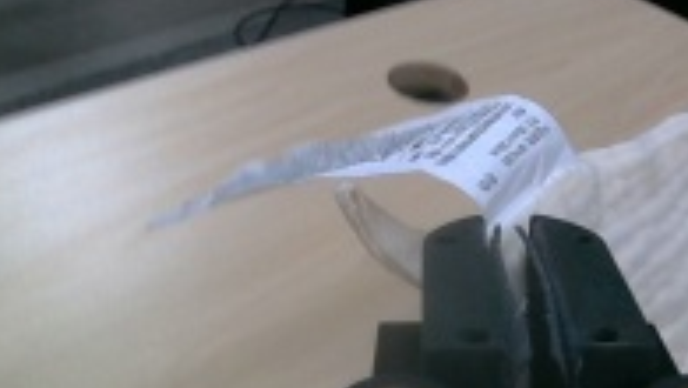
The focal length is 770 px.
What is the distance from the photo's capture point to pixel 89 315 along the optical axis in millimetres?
299

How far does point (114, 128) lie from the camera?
1.290ft

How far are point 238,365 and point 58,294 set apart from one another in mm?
77

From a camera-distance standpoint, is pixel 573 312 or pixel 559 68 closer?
pixel 573 312

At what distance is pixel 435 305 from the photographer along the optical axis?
0.08 m

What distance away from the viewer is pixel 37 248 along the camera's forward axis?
324 mm

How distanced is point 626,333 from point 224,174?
12.26 inches

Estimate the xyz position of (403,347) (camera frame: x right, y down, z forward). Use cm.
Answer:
(0.7, 1.8, 8.8)

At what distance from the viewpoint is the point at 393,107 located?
43.3 cm

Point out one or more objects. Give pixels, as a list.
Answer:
- care label [411,156]

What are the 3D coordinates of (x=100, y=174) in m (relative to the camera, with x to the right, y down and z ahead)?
(-0.109, -0.008, 0.364)

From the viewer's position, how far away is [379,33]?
19.71 inches

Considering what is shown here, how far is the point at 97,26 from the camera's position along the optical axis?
173.2cm

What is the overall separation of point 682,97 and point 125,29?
1.46 m

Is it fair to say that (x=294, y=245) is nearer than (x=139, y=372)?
No

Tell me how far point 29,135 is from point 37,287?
102 millimetres

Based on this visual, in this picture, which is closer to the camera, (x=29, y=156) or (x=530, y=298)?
(x=530, y=298)

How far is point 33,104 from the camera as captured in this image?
1.50 m
